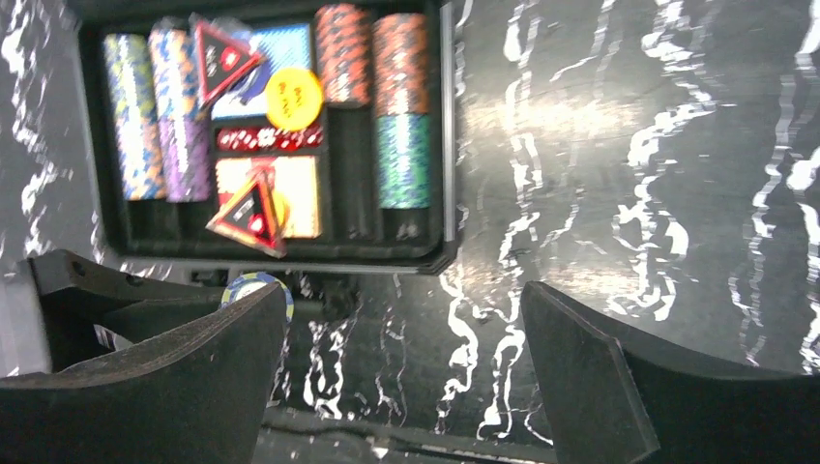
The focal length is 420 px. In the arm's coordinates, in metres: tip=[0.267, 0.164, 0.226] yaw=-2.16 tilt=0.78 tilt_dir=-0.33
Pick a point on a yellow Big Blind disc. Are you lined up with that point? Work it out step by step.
Yellow Big Blind disc: at (293, 99)
Spot straight below the gripper: (451, 232)
Error right in the picture ≈ -0.129 m
Error up in the picture ≈ 0.103 m
Picture right, in the arm's axes = (cos(yaw), sin(yaw)) = (cos(-2.16), sin(-2.16)) = (-0.556, -0.831)
Picture up, in the arm's axes = (-sin(yaw), cos(yaw)) = (0.831, -0.556)
Move = error right * picture right + error up * picture up = -0.129 * (-0.556, -0.831) + 0.103 * (0.831, -0.556) = (0.157, 0.050) m
Goal = tip + move = (0.267, 0.164) + (0.157, 0.050) = (0.424, 0.214) m
Distance to move = sqrt(0.157^2 + 0.050^2) = 0.165 m
Lined up (within 0.02 m)? 0.165 >= 0.02, so no
